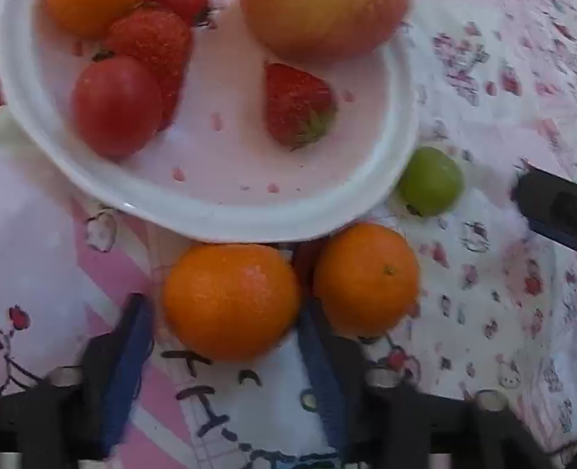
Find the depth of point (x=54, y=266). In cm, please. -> 10.6 cm
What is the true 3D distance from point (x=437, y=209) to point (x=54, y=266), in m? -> 0.165 m
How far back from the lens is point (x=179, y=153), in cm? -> 14.0 cm
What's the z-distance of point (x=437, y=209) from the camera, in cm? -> 17.4 cm
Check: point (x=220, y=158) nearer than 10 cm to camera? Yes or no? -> No
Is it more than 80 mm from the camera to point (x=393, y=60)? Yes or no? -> Yes
